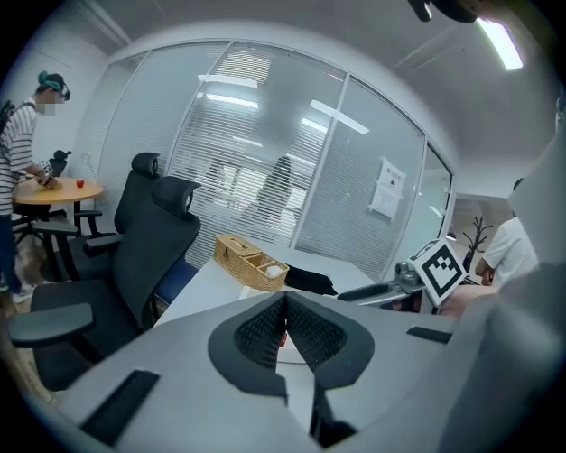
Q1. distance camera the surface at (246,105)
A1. 748 millimeters

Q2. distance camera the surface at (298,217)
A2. 967 millimeters

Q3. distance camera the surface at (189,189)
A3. 480 millimeters

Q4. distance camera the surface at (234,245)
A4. 480 millimeters

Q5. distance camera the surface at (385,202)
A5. 1021 millimeters

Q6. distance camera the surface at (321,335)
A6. 61 millimeters

